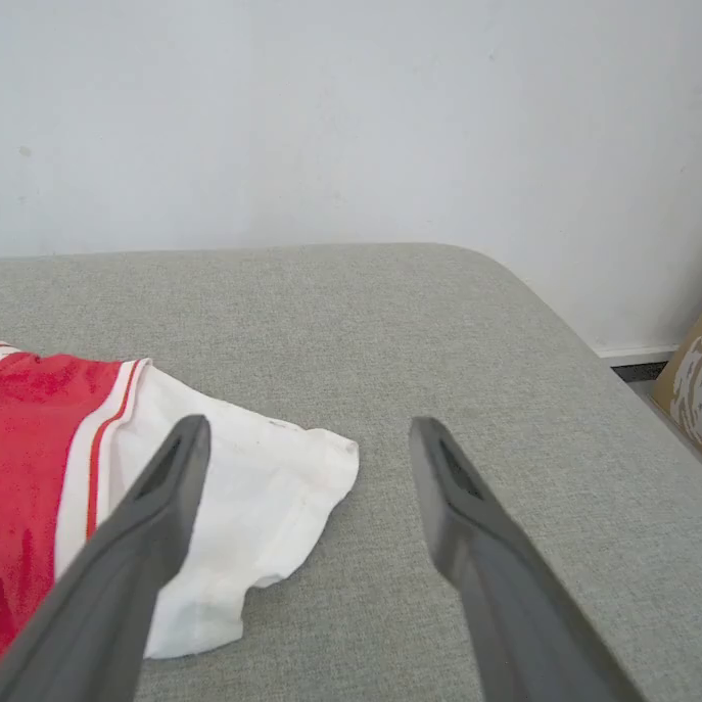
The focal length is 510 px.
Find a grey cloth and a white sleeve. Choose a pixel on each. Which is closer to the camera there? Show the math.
Grey cloth: at (348, 338), depth ≈ 33.7 cm
White sleeve: at (280, 473), depth ≈ 23.3 cm
Compare the depths: 23.3 < 33.7
Closer to the camera: white sleeve
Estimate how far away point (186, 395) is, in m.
0.27
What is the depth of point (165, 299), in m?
0.36
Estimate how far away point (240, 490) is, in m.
0.23
